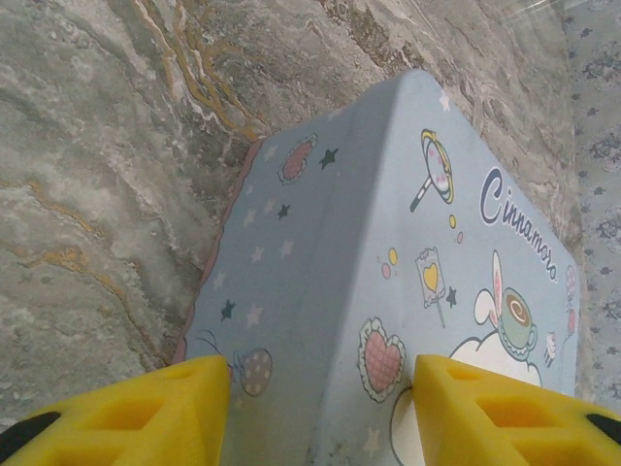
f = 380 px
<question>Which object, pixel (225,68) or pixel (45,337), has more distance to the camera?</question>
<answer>pixel (225,68)</answer>
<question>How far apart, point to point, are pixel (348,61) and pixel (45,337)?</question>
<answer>17.8 centimetres</answer>
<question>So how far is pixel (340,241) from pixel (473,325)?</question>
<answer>5.6 centimetres</answer>
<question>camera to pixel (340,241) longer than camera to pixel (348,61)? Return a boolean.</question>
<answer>false</answer>
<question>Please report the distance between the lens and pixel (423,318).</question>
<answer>9.8 centimetres</answer>
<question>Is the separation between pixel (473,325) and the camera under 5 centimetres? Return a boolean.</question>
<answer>false</answer>
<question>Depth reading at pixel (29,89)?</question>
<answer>10.4 centimetres</answer>
